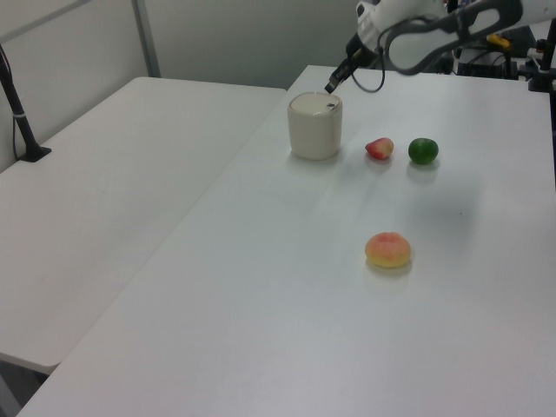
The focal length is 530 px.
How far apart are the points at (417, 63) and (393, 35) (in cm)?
7.5
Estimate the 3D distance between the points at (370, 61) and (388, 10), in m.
0.132
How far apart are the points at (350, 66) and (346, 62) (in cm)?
1.3
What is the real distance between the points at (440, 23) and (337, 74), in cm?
29.4
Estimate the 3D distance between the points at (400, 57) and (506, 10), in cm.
19.9
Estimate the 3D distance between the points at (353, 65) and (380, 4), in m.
0.149
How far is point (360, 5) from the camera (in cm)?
118.9
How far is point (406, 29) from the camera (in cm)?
101.2
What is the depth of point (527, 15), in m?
0.918
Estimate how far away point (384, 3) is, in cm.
109.2
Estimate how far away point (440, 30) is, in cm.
97.7
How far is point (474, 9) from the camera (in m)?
0.936
